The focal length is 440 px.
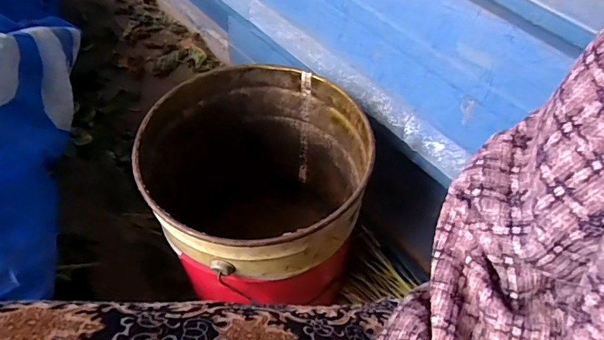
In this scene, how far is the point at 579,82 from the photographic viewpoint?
0.18 metres

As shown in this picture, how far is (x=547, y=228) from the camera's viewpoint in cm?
19.4

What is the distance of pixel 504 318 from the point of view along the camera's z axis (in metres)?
0.21

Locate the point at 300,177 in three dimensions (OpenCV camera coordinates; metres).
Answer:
(-0.003, 0.015, 0.804)

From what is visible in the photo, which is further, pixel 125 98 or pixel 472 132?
pixel 125 98

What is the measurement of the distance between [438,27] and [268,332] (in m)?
0.42

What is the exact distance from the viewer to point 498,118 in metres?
0.51

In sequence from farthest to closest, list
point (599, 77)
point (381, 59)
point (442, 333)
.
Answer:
point (381, 59) → point (442, 333) → point (599, 77)

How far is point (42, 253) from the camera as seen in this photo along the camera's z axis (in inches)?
18.75

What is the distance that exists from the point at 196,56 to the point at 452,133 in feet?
2.64

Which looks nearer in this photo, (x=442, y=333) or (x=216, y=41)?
(x=442, y=333)

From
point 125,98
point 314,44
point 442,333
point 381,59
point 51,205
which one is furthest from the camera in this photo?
point 125,98

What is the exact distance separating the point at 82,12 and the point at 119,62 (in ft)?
0.90

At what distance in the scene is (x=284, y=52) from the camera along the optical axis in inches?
29.04

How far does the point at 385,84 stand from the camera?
0.62 m

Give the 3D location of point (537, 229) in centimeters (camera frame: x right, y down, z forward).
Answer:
(10.7, 2.7, 19.8)

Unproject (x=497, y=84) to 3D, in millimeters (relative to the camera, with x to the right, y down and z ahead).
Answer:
(220, -97, 490)

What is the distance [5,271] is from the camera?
438mm

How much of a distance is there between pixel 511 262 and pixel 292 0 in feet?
1.92

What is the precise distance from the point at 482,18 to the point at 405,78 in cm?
14.3

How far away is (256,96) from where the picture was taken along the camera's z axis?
677 millimetres

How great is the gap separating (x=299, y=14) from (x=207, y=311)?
1.877ft
